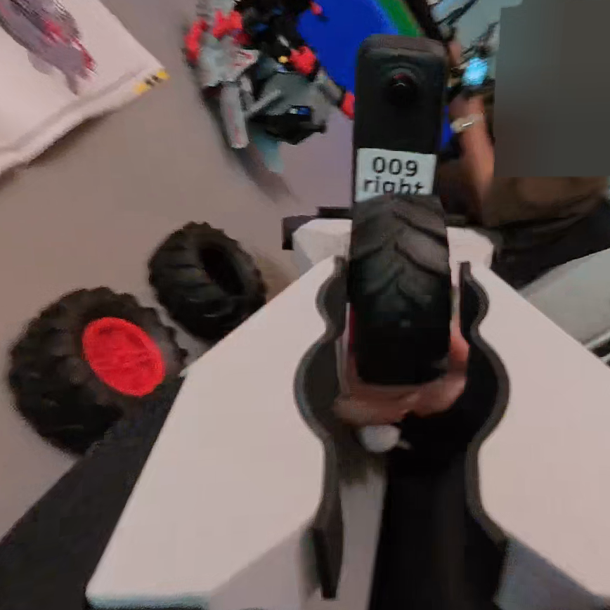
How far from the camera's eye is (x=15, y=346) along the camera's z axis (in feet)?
0.665

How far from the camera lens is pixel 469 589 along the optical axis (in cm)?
26.0

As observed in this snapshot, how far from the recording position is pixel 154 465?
0.272 ft

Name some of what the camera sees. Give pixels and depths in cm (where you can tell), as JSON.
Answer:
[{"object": "small bare tyre", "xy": [205, 279]}, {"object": "part-built model", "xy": [256, 60], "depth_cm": 41.5}, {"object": "black treaded tyre", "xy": [399, 293], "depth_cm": 14.0}]

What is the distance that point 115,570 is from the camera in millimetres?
70

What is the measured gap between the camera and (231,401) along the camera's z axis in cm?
9.3

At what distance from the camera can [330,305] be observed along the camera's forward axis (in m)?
0.121

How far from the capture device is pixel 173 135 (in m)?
0.375
